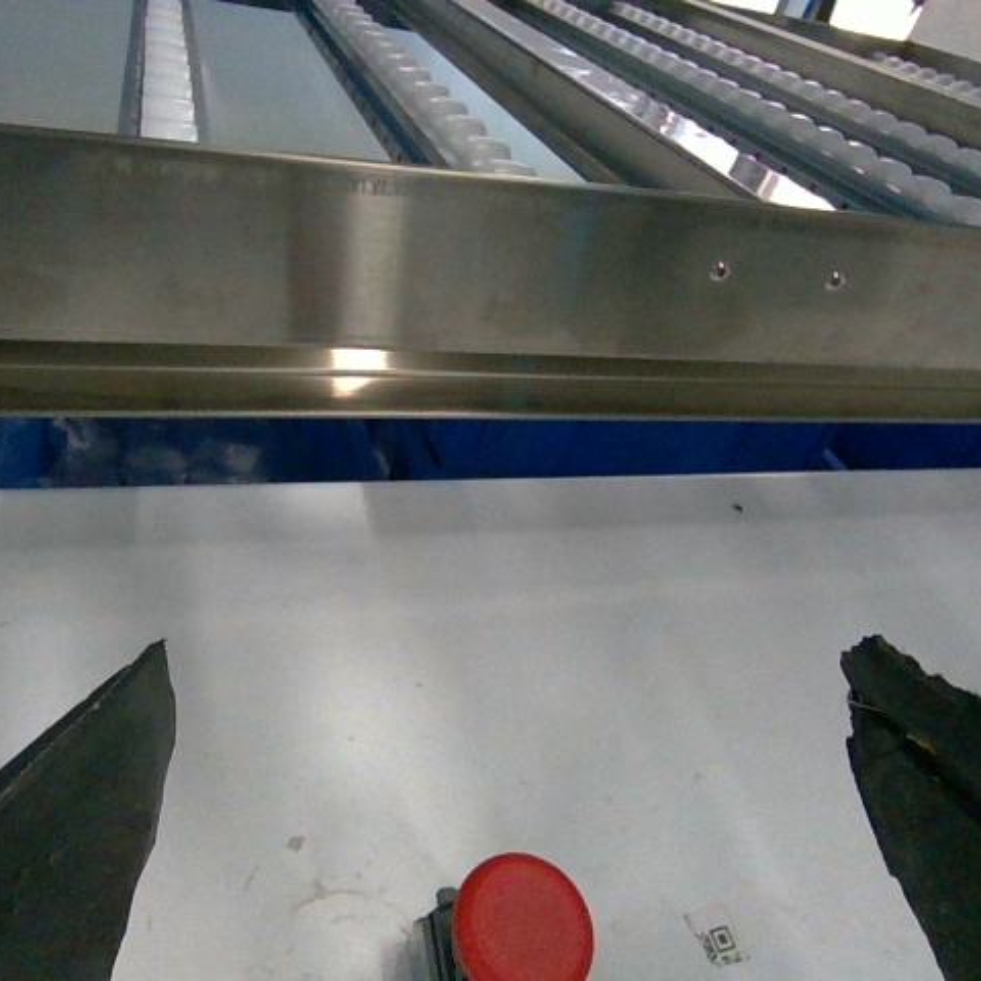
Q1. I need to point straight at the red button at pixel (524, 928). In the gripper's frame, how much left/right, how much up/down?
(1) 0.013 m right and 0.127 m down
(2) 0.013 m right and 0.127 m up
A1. 1

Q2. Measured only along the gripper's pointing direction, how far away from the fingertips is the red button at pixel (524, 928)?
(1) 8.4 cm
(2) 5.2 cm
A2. 2

